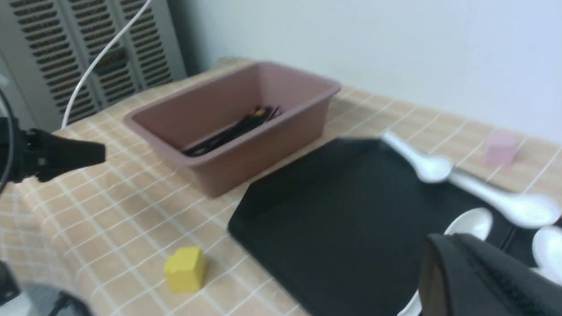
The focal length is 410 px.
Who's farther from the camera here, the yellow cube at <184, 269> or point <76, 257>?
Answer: point <76, 257>
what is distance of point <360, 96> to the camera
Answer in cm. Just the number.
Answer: 87.3
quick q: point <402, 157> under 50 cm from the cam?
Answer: no
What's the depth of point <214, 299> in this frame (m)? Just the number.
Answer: 0.468
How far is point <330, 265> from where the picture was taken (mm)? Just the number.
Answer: 483
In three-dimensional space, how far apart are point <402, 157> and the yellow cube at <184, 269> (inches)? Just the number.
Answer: 14.6
